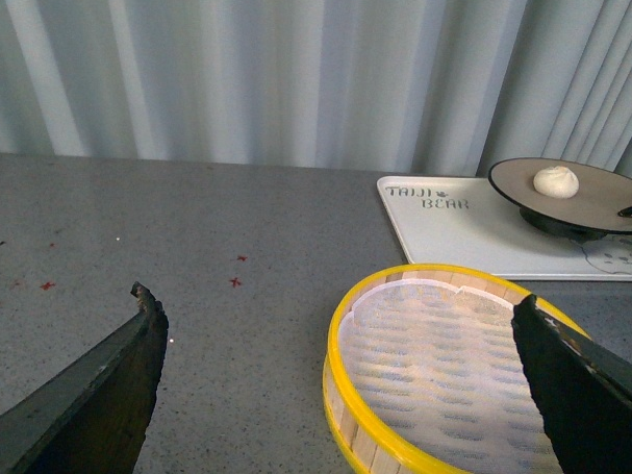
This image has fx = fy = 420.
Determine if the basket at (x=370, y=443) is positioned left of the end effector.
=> Nope
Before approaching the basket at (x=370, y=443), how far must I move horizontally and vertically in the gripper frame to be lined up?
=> 3.5 cm to the right, then 17.5 cm down
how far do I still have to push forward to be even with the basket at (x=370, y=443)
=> 7.9 cm
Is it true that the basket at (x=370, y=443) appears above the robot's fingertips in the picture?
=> Nope
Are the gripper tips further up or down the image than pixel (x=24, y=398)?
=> Up
